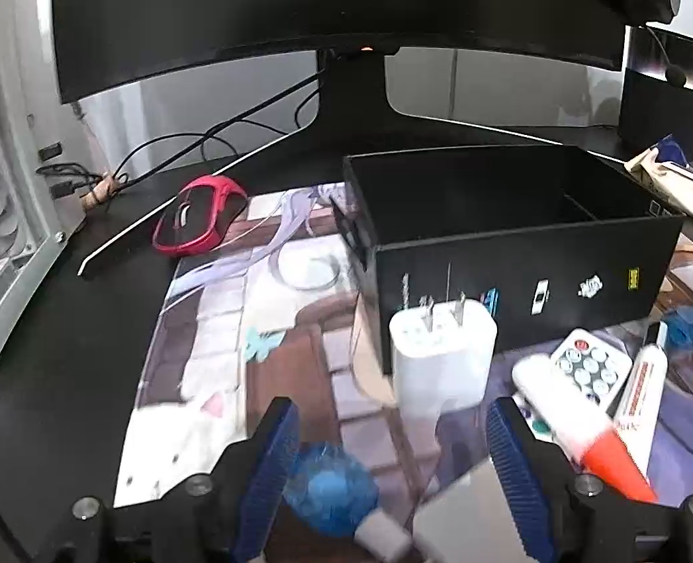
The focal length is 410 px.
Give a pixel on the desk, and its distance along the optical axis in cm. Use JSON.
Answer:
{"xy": [64, 323], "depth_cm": 25.9}

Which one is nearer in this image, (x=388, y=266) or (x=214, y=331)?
(x=388, y=266)

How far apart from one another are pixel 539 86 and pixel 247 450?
67.2 centimetres

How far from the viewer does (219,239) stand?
317 millimetres

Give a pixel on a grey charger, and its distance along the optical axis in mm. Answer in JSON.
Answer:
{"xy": [481, 535], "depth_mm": 104}

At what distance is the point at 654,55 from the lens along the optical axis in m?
0.368

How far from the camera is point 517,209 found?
28.3cm

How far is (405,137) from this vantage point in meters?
0.497

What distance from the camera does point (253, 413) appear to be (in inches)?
7.21

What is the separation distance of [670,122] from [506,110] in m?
0.260

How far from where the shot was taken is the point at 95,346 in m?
0.234

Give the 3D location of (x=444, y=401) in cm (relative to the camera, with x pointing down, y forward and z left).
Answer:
(5.2, 16.7, -4.2)

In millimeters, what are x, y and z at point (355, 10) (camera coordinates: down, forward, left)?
(-241, 304, -1)

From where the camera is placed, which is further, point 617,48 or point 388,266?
point 617,48

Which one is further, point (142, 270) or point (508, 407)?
point (142, 270)

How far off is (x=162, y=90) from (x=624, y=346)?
0.616 m

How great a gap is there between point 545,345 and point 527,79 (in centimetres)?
52.4

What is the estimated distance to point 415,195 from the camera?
0.877 feet

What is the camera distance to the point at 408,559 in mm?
120
